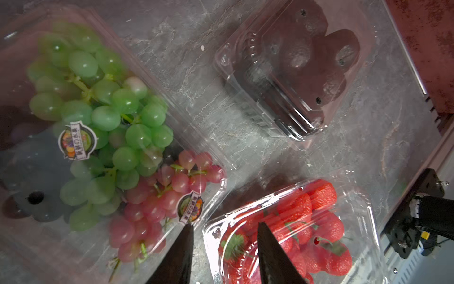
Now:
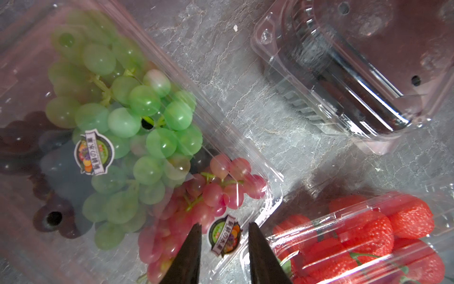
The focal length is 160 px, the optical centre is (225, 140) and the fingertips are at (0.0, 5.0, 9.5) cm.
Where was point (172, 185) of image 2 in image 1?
[146, 173]
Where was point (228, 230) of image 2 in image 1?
[193, 203]
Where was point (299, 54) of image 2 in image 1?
[249, 76]
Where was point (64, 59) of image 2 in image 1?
[44, 61]
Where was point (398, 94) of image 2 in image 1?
[309, 109]
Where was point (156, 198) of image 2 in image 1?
[131, 184]
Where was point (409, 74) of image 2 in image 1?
[315, 96]
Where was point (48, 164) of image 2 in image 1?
[24, 153]
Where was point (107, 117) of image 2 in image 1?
[91, 113]
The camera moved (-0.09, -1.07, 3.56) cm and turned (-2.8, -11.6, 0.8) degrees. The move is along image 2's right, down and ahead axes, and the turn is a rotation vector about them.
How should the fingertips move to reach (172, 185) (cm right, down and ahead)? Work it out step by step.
Match in image 1: (146, 173)
Lens distortion: small
With the camera's turn undone = (146, 173) rotated by (2.8, 11.6, -0.8) degrees = (184, 164)
Parallax in y = 164 − 185 = -21 px
Pixels from centre = 164 − 140 = 24 px
Depth = (focal length × move down − pixels from centre × move ahead) / parallax = (160 × (-1.07) − 24 × 3.56) / (-21) = (-171.2 − 85.44) / (-21) = -256.64 / (-21) = 12.2 cm
Right of the camera ≈ -4.0 cm
Down from the camera ≈ 3.2 cm
From the fingertips = (right, down, depth) − fingertips = (-4.0, 3.2, 12.2) − (0.0, 5.0, 9.5) = (-4.0, -1.8, 2.7) cm
Between the fingers? no
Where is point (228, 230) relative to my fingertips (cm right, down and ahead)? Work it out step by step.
Match in image 1: (193, 203)
Lens distortion: small
With the camera's turn undone = (193, 203) rotated by (2.8, 11.6, -0.8) degrees = (227, 193)
Parallax in y = 193 − 230 = -37 px
Pixels from centre = 193 − 140 = 53 px
Depth = (focal length × move down − pixels from centre × move ahead) / parallax = (160 × (-1.07) − 53 × 3.56) / (-37) = (-171.2 − 188.68) / (-37) = -359.88 / (-37) = 9.7 cm
Right of the camera ≈ 0.2 cm
Down from the camera ≈ 5.1 cm
From the fingertips = (right, down, depth) − fingertips = (0.2, 5.1, 9.7) − (0.0, 5.0, 9.5) = (0.2, 0.1, 0.2) cm
Between the fingers? yes
